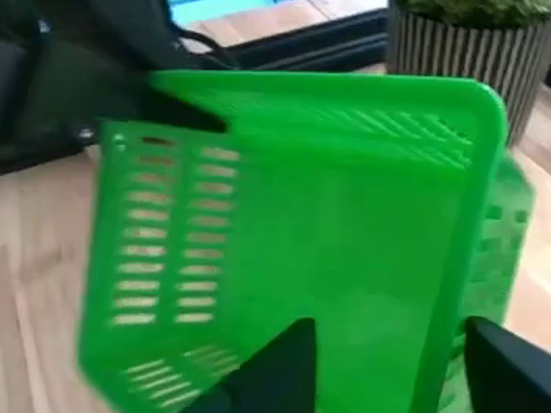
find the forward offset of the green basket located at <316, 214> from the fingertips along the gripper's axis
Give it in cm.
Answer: 8.9 cm
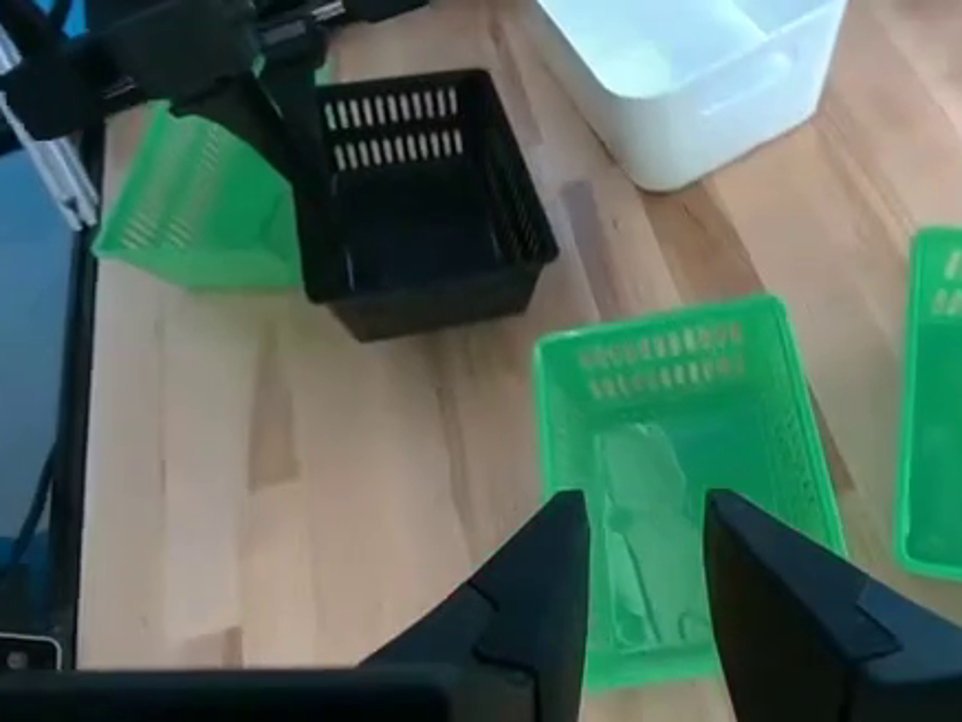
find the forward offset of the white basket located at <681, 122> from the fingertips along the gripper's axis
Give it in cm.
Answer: 29.6 cm
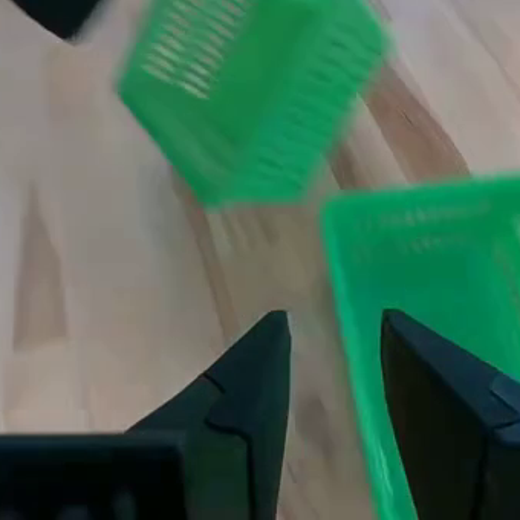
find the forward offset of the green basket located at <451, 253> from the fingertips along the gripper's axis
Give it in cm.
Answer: 18.1 cm
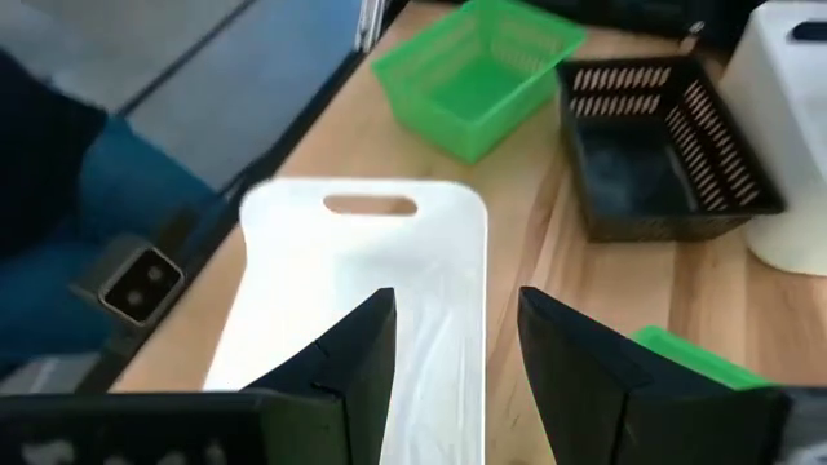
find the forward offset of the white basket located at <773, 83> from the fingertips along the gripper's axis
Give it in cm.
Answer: 20.1 cm
